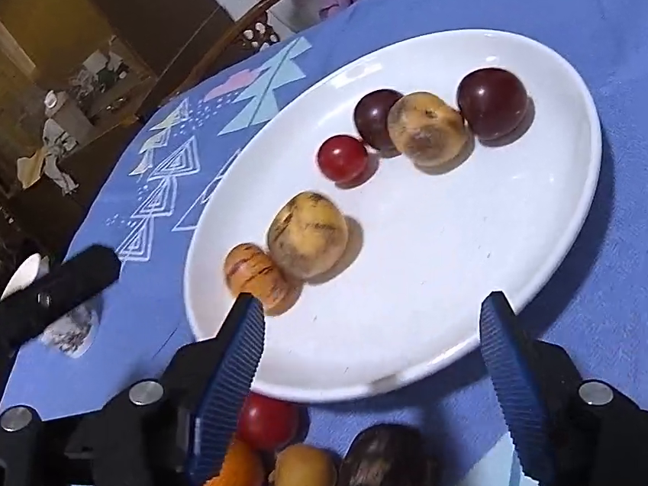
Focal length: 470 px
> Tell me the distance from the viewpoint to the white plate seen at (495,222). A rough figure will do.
9in.
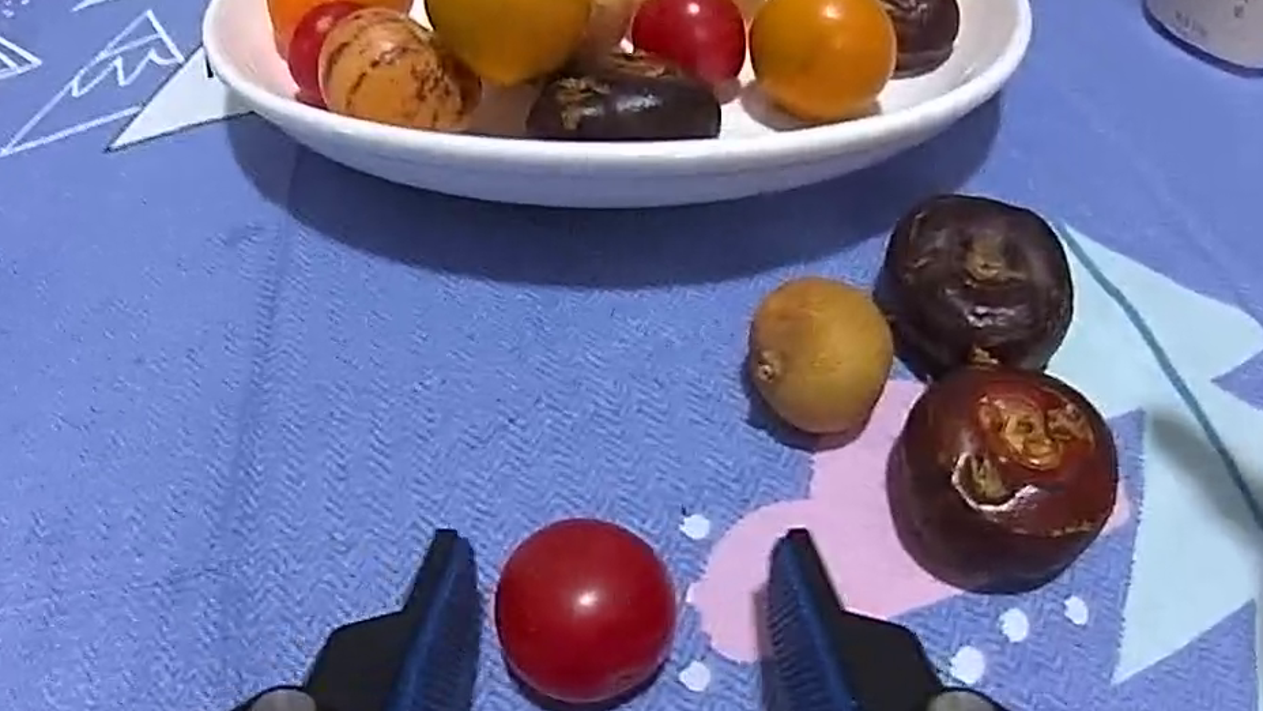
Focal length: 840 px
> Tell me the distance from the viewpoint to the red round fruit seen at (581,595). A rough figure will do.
4in.
